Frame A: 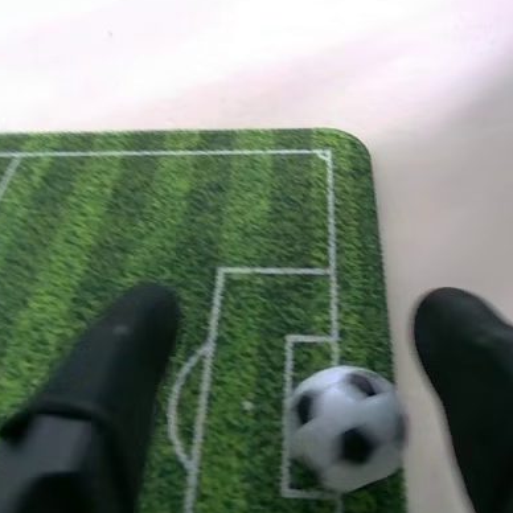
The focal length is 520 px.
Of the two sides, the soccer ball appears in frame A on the right.
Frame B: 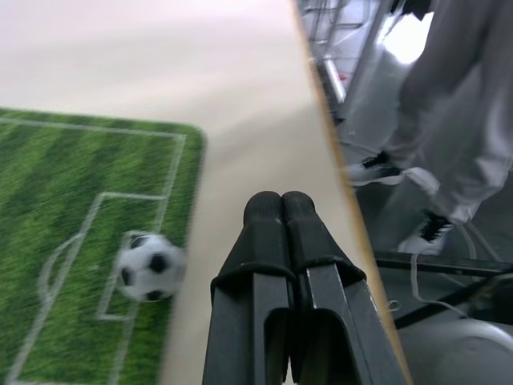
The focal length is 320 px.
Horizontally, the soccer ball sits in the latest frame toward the left.
